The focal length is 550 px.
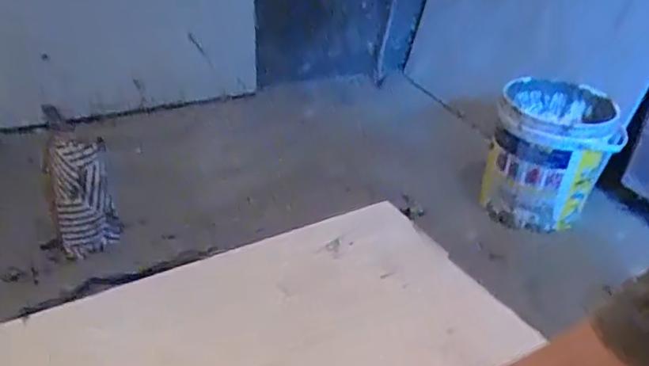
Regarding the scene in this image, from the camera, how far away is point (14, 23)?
0.849m

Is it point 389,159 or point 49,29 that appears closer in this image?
point 49,29

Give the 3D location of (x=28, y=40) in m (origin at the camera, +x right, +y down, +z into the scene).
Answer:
(-0.477, -0.230, 0.895)

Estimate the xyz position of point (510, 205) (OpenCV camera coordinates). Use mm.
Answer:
(296, 36, 880)

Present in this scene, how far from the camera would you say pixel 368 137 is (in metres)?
1.205

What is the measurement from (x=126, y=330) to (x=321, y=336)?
22.6cm

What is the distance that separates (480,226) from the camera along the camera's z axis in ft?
2.847

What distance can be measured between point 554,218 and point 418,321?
1.050 ft

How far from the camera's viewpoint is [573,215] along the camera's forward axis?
2.889 feet

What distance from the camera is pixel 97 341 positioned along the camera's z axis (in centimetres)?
61.8

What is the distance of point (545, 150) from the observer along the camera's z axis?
82.0cm

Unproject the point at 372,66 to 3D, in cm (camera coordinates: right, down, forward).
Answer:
(11.6, -28.3, 134.7)

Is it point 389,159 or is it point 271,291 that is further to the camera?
point 389,159

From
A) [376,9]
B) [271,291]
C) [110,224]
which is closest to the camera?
[271,291]

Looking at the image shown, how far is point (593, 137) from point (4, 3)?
85.3 centimetres

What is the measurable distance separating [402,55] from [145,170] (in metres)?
0.756

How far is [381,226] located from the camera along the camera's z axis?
0.819 meters

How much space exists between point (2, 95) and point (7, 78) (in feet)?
0.178

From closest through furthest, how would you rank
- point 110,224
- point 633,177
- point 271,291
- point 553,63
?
point 271,291 → point 110,224 → point 633,177 → point 553,63

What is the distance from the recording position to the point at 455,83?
1.408m

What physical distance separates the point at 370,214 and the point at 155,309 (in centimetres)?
34.1

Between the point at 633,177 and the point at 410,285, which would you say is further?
the point at 633,177

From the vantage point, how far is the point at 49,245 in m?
0.752
